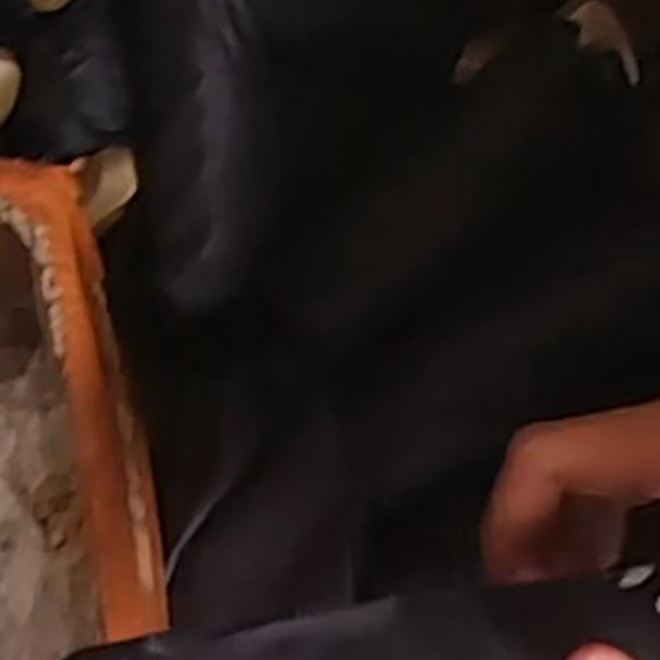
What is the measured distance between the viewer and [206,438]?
455 mm

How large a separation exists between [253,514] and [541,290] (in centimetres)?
13.6

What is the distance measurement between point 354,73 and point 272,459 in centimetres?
17.2

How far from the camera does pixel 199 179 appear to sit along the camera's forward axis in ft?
1.44

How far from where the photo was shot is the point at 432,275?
17.24 inches

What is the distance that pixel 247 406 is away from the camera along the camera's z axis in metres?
0.45

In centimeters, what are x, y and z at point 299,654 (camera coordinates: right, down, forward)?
(-0.7, 7.0, 25.1)

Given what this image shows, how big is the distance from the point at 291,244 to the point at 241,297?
2.7cm

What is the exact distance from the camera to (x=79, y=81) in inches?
18.16

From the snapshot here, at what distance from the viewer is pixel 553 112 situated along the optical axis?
452 millimetres

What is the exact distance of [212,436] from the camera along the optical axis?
0.45 m

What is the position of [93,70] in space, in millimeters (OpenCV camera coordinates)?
(-95, -104, 461)

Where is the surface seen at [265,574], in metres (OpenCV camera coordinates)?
(-0.025, 0.093, 0.440)

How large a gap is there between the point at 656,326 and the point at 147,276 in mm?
187

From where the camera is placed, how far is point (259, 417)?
0.45m

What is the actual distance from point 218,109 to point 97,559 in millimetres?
172

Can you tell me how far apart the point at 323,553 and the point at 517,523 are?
0.15 m

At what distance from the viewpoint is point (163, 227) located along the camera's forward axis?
1.467 ft
